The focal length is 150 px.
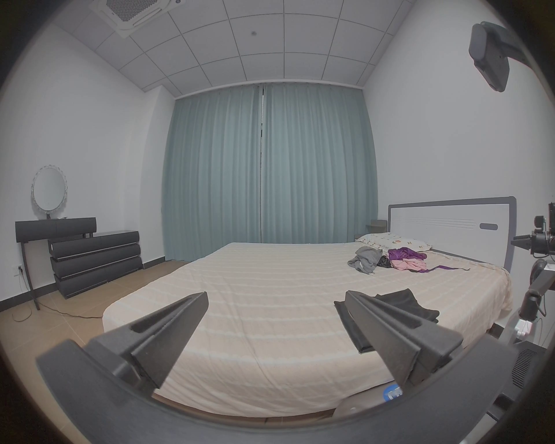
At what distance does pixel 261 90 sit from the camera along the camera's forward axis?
1907mm

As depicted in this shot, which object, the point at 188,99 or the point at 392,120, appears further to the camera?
the point at 188,99

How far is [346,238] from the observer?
6.493 feet

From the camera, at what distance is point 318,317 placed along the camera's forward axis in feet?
1.397

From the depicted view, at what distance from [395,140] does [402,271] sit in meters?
1.653

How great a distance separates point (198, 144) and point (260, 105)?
1126 mm

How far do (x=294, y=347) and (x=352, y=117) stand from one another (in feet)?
8.994

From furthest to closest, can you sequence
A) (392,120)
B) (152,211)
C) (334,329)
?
(152,211), (392,120), (334,329)

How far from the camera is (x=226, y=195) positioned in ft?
6.552

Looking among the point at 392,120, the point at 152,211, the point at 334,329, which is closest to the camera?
the point at 334,329

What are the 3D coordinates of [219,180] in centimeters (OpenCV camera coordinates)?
(-80.4, -58.5, 199.0)

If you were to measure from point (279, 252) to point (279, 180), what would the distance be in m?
1.056

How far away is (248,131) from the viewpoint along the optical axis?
1947mm

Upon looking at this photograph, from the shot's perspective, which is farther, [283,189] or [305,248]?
[283,189]

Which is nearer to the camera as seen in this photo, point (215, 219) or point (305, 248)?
point (305, 248)

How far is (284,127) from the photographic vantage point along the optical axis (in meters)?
1.930

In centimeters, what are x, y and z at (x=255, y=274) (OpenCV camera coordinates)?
(-11.6, 28.5, 79.4)

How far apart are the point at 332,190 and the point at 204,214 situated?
5.985 feet

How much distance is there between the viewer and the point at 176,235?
2.061 m

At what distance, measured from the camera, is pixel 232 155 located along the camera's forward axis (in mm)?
1970

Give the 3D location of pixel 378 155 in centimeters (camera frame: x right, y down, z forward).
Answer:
(147.5, -97.0, 181.2)

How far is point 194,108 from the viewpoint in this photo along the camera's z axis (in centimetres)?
196.2

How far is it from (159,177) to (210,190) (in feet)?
3.120
